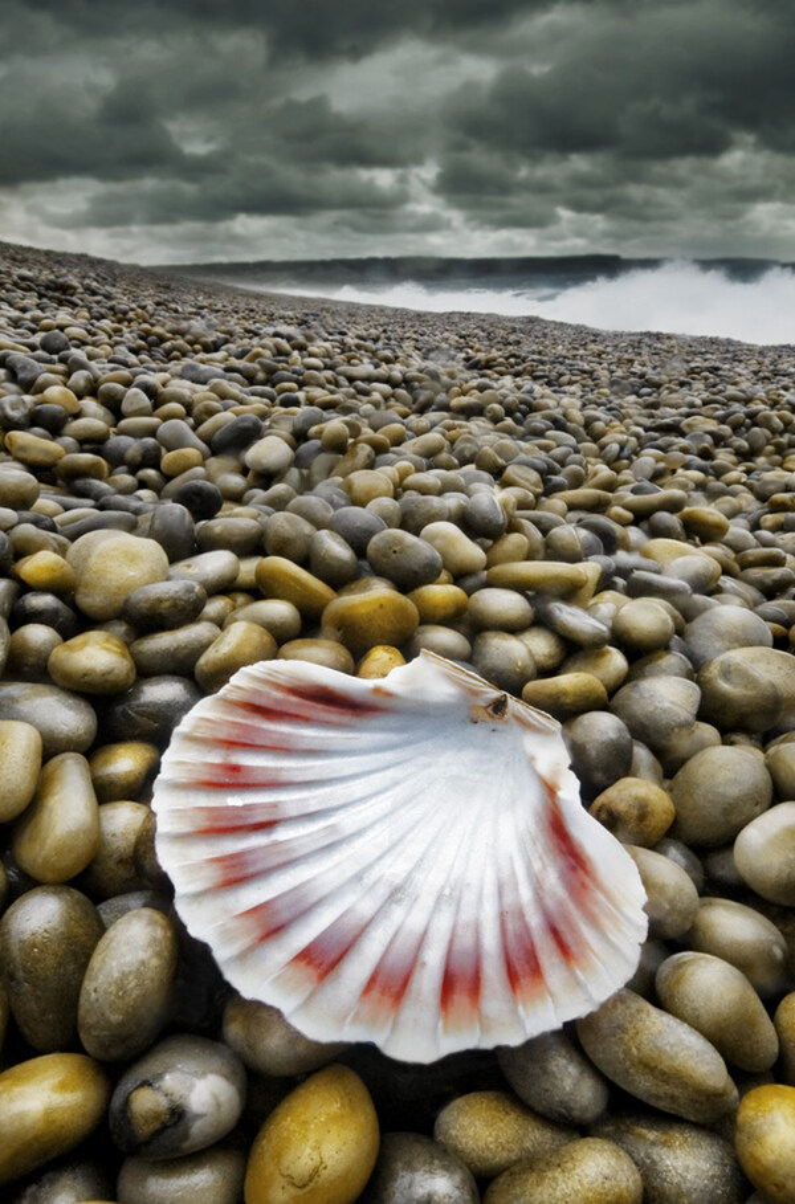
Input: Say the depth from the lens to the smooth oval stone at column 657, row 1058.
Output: about 177 millimeters
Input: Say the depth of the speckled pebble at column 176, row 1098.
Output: about 167 millimeters
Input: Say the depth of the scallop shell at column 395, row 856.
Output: about 219 millimeters
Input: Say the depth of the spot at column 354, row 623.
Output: about 286 millimeters
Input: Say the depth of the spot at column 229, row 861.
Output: about 208 millimeters
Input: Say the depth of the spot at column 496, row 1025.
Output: about 183 millimeters
